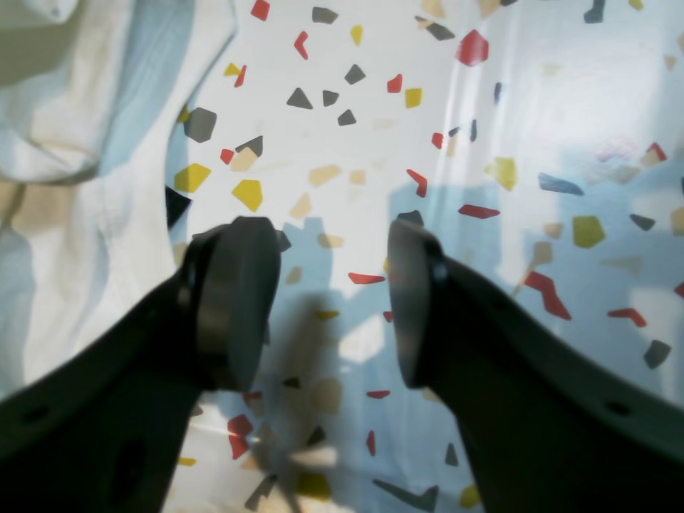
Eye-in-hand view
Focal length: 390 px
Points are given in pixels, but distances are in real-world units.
| d(the spot at <409, 146>, the spot at <536, 187>) | 51 mm |
| the spot at <357, 135>–the spot at <292, 340> distance | 87 mm |
| further back: the spot at <487, 37> or the spot at <506, 417> | the spot at <487, 37> |
| dist the spot at <416, 218> to the spot at <487, 37> | 78 mm |
| measured depth of the spot at <357, 135> | 160 mm |
| the spot at <292, 340> range from camera | 156 mm |
| the spot at <536, 187> z-depth | 156 mm |
